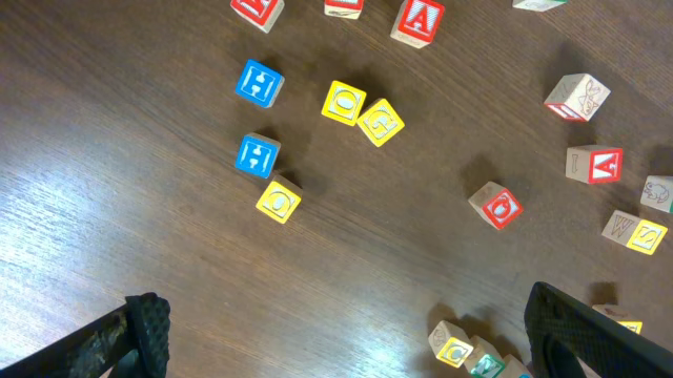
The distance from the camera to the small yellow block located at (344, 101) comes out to 28.7 centimetres.
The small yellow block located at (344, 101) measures 3.0 centimetres across.
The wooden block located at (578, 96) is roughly 4.0 centimetres across.
